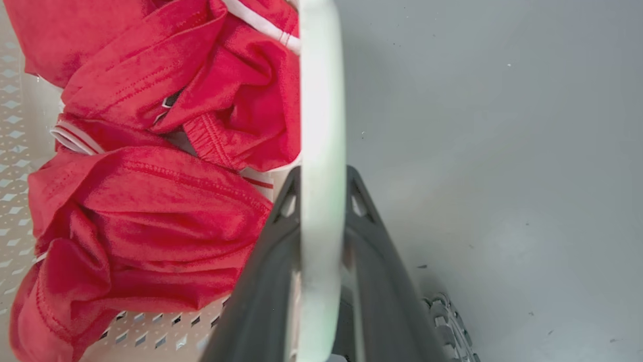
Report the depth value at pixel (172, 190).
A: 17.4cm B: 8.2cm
A: 17.4cm
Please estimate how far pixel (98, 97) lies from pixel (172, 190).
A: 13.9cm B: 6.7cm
B: 6.7cm
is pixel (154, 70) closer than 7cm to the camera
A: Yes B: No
B: No
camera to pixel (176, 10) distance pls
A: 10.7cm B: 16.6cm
B: 16.6cm
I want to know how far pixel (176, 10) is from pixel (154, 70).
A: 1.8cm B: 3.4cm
B: 3.4cm
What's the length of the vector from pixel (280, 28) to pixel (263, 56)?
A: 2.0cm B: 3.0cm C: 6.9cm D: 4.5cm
A: 2.0cm
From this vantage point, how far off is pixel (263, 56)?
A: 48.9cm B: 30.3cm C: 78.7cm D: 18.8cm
D: 18.8cm
